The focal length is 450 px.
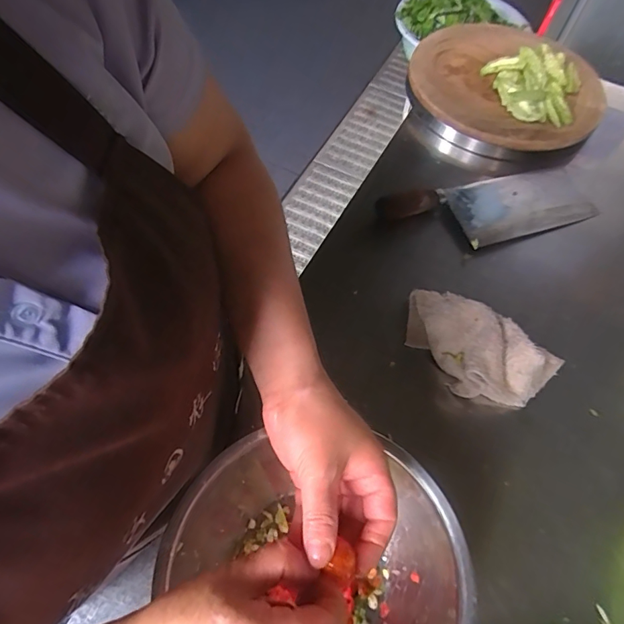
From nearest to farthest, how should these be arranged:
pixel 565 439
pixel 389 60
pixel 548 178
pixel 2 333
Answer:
1. pixel 2 333
2. pixel 565 439
3. pixel 548 178
4. pixel 389 60

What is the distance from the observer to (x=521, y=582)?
432 millimetres

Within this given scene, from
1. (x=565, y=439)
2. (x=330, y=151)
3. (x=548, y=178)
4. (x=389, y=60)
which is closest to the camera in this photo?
(x=565, y=439)

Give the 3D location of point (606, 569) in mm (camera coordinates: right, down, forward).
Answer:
(291, 255, 443)

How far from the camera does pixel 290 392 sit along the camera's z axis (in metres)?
0.30

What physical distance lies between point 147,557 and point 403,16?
1.88m

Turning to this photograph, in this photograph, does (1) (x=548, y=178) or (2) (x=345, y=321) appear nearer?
(2) (x=345, y=321)

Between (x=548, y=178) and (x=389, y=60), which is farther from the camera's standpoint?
(x=389, y=60)

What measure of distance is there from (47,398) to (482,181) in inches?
26.66

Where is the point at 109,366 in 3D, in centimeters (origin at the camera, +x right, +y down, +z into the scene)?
(-8.3, 2.2, 18.3)

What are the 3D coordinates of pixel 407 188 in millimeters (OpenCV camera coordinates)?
(139, -180, 652)

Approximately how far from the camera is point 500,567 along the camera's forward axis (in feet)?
1.44

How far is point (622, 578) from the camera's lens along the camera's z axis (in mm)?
442

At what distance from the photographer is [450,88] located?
29.64 inches

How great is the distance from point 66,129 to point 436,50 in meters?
0.84

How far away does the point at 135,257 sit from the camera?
0.682 ft

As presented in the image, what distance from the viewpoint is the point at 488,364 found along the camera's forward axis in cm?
47.8

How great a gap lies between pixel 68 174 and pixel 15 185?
2.3 cm

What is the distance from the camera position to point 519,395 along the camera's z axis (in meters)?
0.50

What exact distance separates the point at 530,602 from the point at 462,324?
0.28m

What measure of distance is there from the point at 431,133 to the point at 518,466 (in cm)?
54.0

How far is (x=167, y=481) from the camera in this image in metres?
0.29

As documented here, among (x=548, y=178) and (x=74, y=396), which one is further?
(x=548, y=178)
